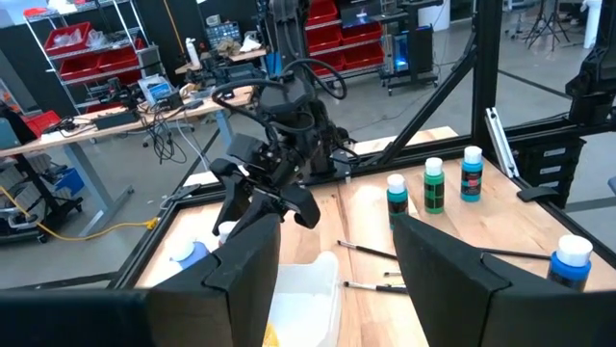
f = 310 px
Measured sideways from the fingers, the position of the white cap at (574,251) is 10 inches right.
Measured from the camera, the white cap at (574,251) is 13 inches away.
